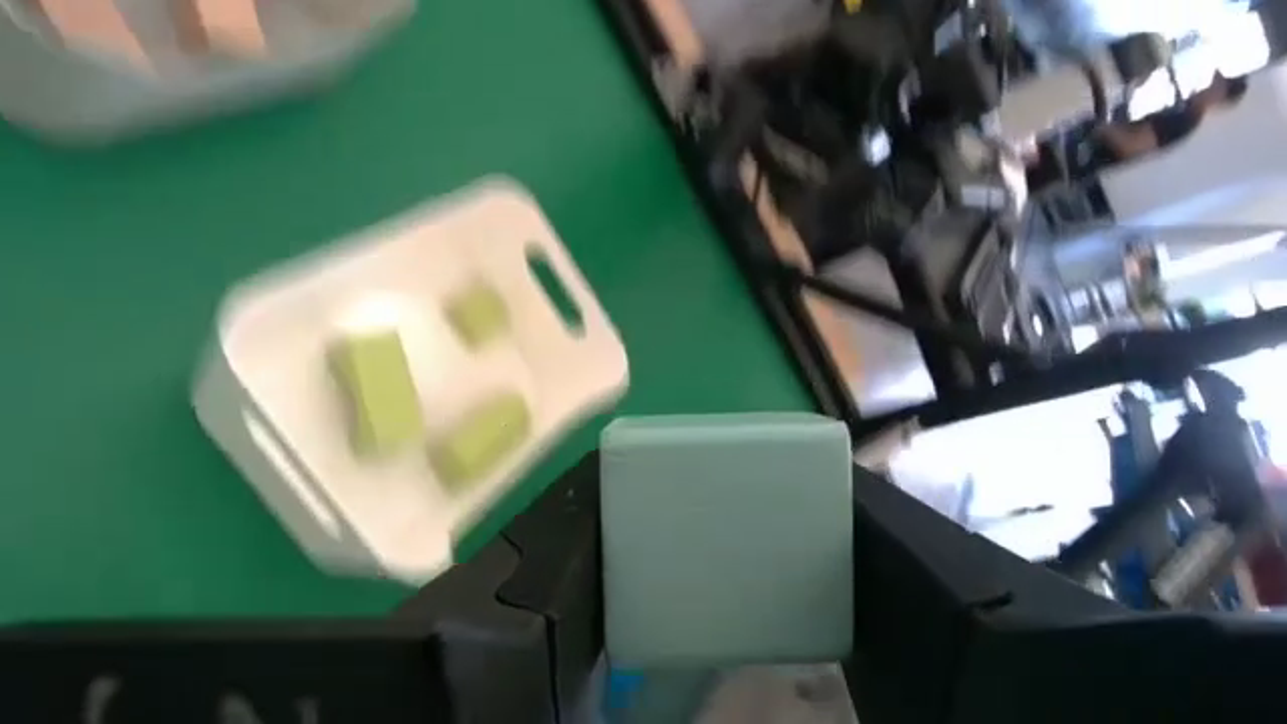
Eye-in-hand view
Hey, how wide's the pale mint green block? Round it. Answer in a sentence.
Answer: It's about 0.03 meters across.
Which one's nearer, the pale mint green block or the white bin at pixel (475, 228)? Answer in a sentence.
Answer: The pale mint green block is closest.
